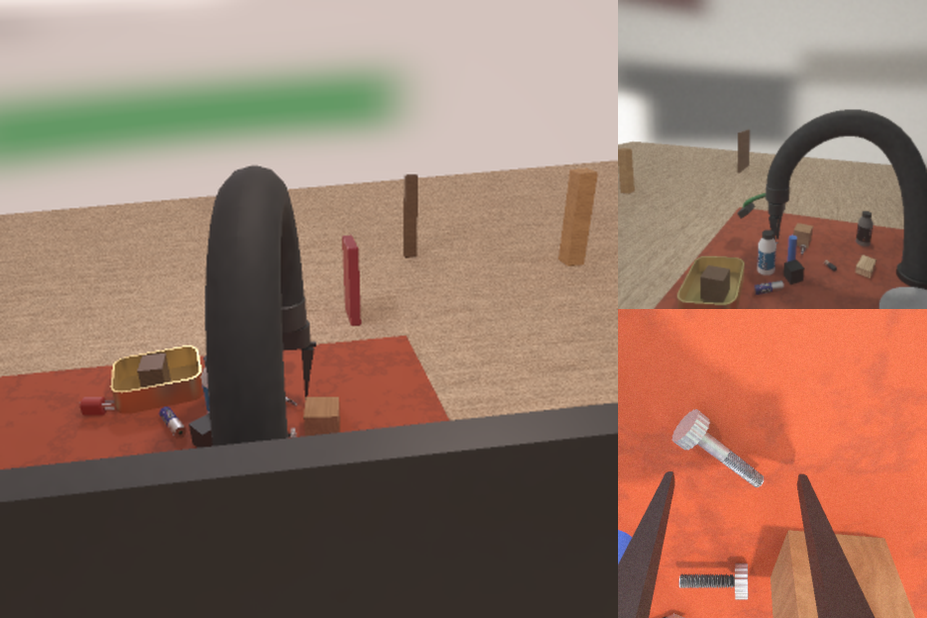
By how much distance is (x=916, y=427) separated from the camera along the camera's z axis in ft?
0.419

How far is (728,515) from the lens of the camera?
160mm

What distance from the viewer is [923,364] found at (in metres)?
0.109

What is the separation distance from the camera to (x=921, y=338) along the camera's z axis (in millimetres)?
102

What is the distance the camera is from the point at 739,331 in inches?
3.73

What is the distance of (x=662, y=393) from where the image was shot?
10.8cm

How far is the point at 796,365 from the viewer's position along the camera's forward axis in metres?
0.105

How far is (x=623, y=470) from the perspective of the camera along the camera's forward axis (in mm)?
133
